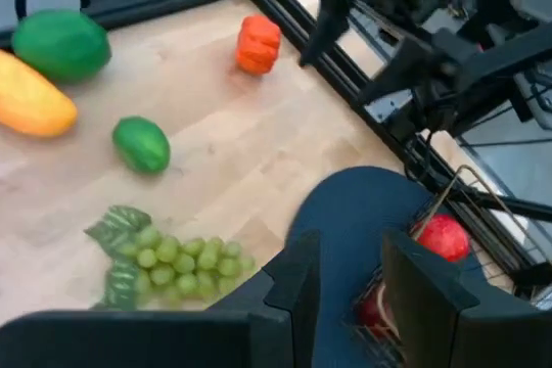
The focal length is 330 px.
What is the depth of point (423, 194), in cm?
58.0
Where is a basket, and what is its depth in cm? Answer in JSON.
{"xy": [379, 337], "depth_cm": 41.3}
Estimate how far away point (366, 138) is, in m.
0.57
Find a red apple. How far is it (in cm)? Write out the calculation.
Pixel: (443, 238)
Edges: (427, 224), (468, 252)
Size in the image = sqrt((468 - 427)**2 + (252 - 224)**2) = 50 px
Actual size ~ 7.1 cm
Depth = focal length * actual size / size in the image = 330 * 7.1 / 50 = 46.9 cm
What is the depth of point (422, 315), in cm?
7.2
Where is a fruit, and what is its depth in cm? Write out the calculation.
Pixel: (140, 141)
Edges: (125, 117), (158, 172)
Size in the image = sqrt((158 - 125)**2 + (172 - 117)**2) = 64 px
Actual size ~ 6.4 cm
Depth = focal length * actual size / size in the image = 330 * 6.4 / 64 = 33.0 cm
